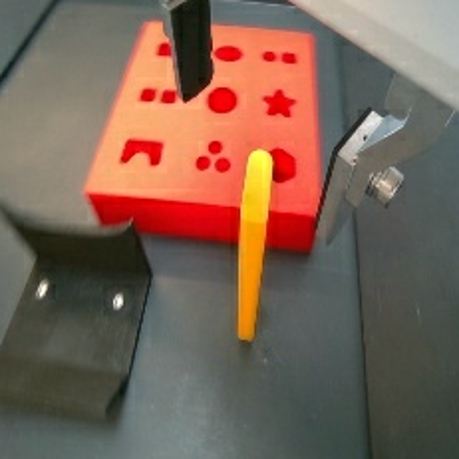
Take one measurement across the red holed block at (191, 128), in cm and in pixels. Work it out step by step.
Real size ≈ 22.9 cm
Edge pixels: (110, 118), (319, 144)
Size in pixels = √((319 - 110)² + (144 - 118)²) = 211 px
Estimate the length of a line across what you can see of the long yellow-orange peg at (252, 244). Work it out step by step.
Real size ≈ 1.4 cm
Edge pixels: (239, 243), (263, 246)
Size in pixels = √((263 - 239)² + (246 - 243)²) = 24 px
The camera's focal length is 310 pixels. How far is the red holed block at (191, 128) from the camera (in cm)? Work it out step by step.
Depth = focal length × real size / size in pixels = 310 × 22.9 / 211 = 33.6 cm
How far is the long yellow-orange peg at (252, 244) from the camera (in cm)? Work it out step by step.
Depth = focal length × real size / size in pixels = 310 × 1.4 / 24 = 18.1 cm
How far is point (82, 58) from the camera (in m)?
0.472
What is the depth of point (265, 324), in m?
0.293
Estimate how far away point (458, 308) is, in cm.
23.0
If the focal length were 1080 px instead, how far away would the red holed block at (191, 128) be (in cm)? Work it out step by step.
Depth = focal length × real size / size in pixels = 1080 × 22.9 / 211 = 117.2 cm
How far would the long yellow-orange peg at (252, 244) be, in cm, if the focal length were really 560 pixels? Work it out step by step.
Depth = focal length × real size / size in pixels = 560 × 1.4 / 24 = 32.7 cm
